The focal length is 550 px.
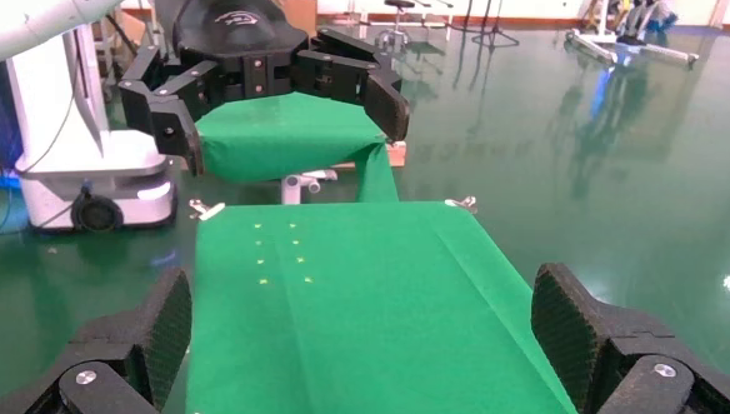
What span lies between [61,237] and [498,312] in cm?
163.9

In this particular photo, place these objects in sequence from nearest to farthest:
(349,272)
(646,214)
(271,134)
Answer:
(349,272) → (271,134) → (646,214)

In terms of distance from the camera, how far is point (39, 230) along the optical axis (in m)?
1.903

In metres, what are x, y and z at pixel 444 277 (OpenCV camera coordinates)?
(0.133, 0.120, 0.933)

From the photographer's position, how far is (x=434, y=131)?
9.841 ft

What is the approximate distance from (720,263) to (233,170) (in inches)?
69.23

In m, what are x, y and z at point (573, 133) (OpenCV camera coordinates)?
(1.113, -0.391, 3.048)

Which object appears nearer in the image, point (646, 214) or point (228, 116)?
point (228, 116)

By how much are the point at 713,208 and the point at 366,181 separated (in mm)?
1672

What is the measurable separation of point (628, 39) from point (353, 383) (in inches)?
189.33

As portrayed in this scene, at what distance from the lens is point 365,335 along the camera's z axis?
80.0 centimetres

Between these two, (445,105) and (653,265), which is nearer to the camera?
(653,265)

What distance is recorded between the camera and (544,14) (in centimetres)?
506.4

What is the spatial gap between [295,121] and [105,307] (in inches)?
31.12

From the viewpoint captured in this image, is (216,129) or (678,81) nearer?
(216,129)

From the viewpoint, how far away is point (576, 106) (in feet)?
11.096

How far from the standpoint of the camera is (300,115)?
164.0 centimetres

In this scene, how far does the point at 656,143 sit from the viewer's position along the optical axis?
2.978 m

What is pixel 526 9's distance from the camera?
197.25 inches

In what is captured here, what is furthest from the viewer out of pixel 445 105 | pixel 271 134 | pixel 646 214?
pixel 445 105

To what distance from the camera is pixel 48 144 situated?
183.4 centimetres

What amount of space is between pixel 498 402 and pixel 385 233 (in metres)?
0.429

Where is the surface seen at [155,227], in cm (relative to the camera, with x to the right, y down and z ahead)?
(-77.1, 7.4, 195.6)
